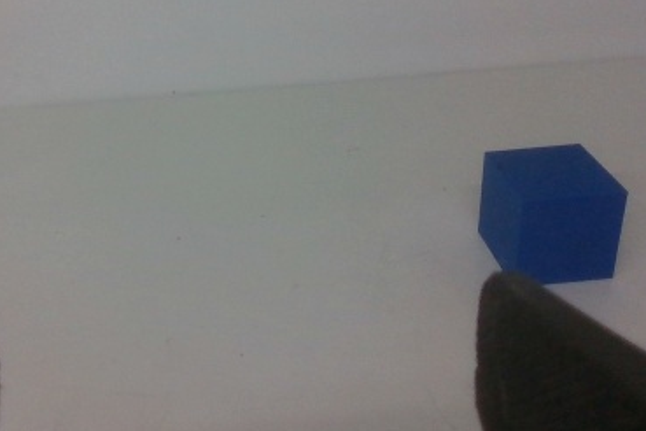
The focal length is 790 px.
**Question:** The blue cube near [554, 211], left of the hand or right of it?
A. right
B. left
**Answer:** A. right

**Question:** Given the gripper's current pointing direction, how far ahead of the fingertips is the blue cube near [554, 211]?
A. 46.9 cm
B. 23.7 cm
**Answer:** B. 23.7 cm

